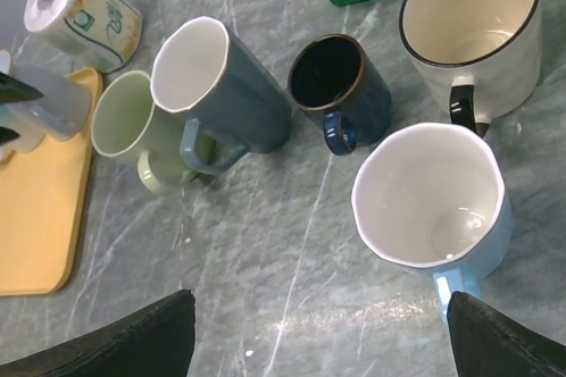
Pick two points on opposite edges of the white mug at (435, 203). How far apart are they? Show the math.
Actual size ~ 10.6 cm
Edge pixels: (376, 148), (500, 263)
Size in the image = sqrt((500 - 376)**2 + (263 - 148)**2) = 169 px
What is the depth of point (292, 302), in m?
0.39
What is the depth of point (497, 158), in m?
0.34
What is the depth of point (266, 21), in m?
0.48
